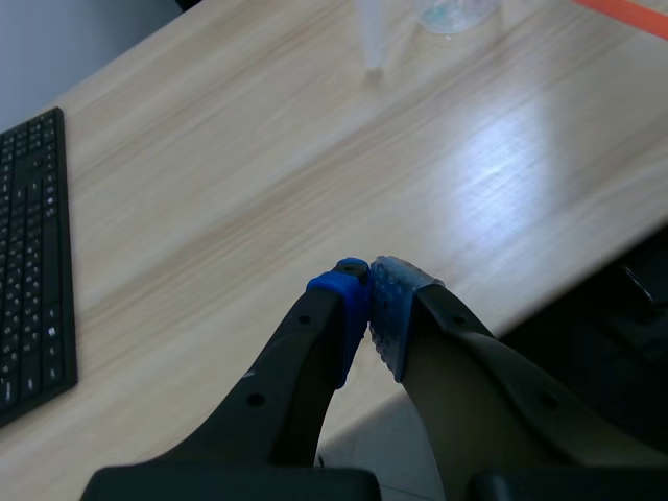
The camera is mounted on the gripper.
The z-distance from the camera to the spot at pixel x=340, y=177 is 12.9 in.
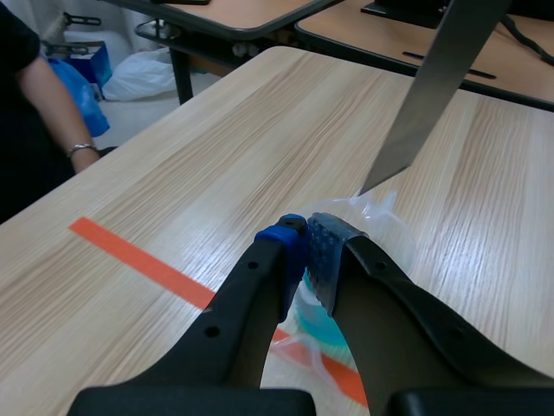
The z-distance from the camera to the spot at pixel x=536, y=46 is 27.4 in.
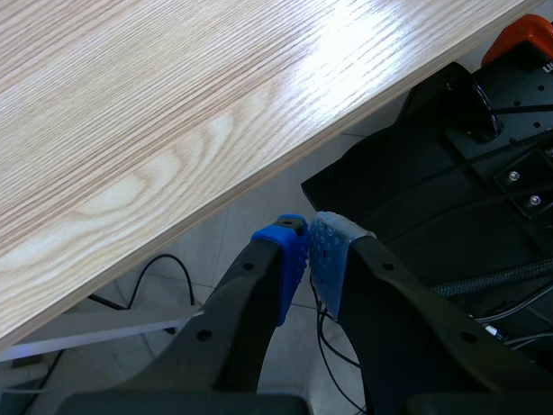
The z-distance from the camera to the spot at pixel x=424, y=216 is 14.6 in.
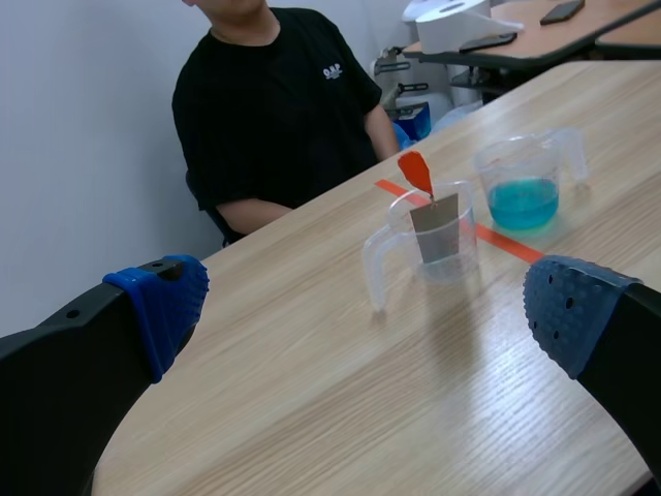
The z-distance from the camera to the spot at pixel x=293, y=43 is 33.3 in.
